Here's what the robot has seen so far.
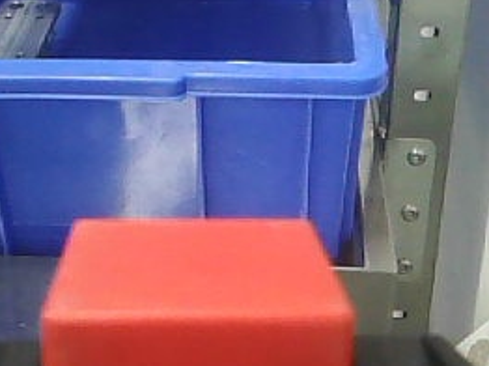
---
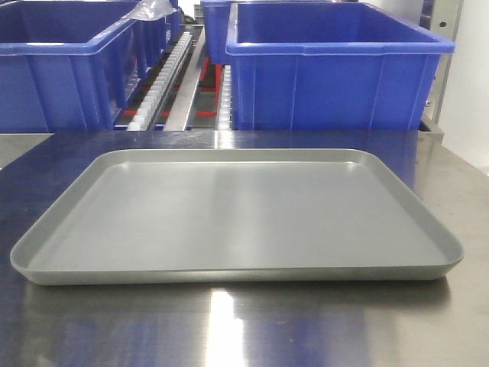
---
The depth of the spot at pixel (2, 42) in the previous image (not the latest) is 0.763 metres.
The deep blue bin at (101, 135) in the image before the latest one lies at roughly 0.543 metres from the camera.
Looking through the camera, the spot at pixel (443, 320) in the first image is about 0.923 metres away.
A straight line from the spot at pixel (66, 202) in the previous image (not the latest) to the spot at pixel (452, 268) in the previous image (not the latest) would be 0.452 metres long.
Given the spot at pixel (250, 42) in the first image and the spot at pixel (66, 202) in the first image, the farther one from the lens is the spot at pixel (250, 42) in the first image.
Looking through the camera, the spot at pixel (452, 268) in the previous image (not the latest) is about 0.899 metres away.
